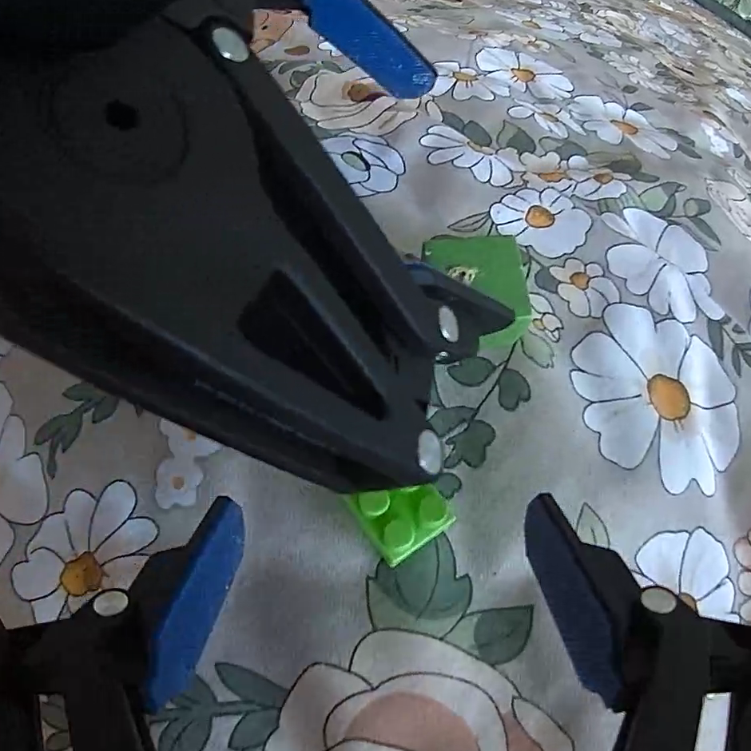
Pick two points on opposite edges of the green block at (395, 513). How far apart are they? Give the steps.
Physical size: about 2.1 cm
Endpoints: (366, 534), (434, 486)
Size in the image = sqrt((434 - 366)^2 + (534 - 486)^2) = 83 px
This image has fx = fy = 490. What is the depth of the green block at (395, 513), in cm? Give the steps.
Distance = focal length * physical size / size in the image = 490 * 2.1 / 83 = 12.4 cm
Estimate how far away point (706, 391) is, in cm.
16.8
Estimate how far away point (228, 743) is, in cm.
10.0
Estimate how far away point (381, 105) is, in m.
0.24
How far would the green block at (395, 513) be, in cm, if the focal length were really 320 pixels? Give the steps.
Distance = focal length * physical size / size in the image = 320 * 2.1 / 83 = 8.1 cm
